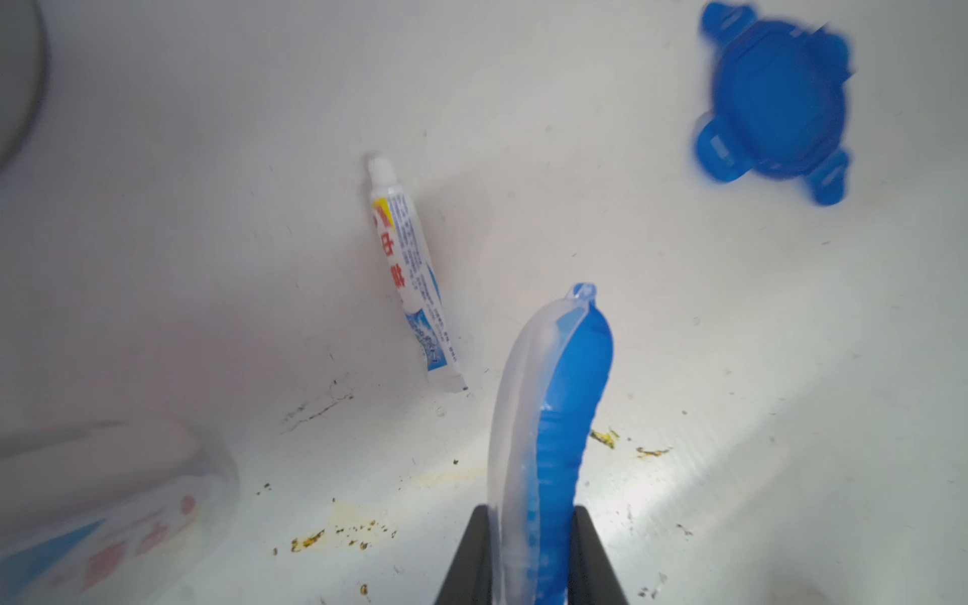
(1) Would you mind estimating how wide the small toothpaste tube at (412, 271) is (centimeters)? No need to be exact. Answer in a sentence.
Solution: A grasp on the small toothpaste tube at (412, 271) requires a jaw opening of about 2 cm.
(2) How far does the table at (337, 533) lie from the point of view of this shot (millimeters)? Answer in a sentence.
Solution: From the viewpoint of this photo, the table at (337, 533) is 153 mm away.
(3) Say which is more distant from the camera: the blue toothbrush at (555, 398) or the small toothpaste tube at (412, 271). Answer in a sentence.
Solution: For the blue toothbrush at (555, 398) versus the small toothpaste tube at (412, 271), the deeper object is the small toothpaste tube.
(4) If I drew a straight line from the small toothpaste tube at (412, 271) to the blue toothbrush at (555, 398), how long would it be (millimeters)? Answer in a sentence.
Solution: The small toothpaste tube at (412, 271) and the blue toothbrush at (555, 398) are 102 mm apart.
